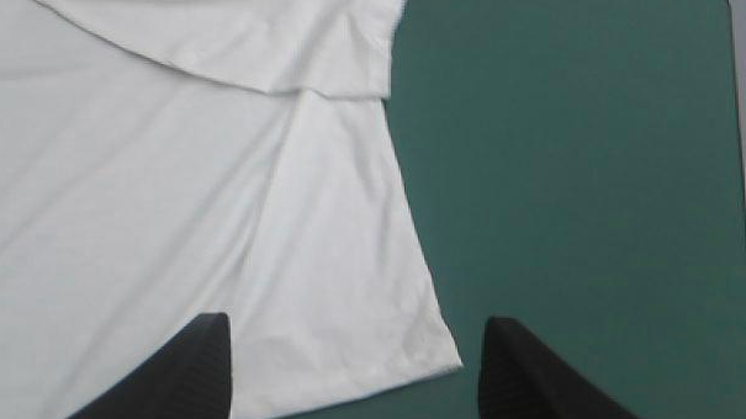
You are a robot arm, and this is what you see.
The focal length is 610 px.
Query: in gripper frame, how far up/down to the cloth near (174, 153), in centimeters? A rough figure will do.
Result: Move the gripper 7 cm down.
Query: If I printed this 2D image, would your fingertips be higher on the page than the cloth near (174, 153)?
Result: No.
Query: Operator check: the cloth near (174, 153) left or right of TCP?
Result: That's left.
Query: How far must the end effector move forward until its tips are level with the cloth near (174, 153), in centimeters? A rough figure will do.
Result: 38 cm.
